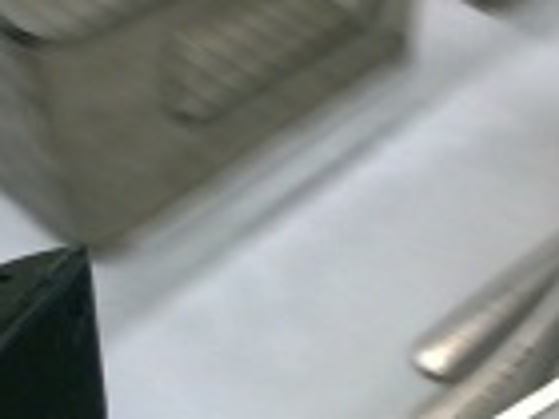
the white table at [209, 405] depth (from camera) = 0.224 metres.
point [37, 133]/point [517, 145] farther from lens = Point [517, 145].
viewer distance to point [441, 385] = 0.227 metres.
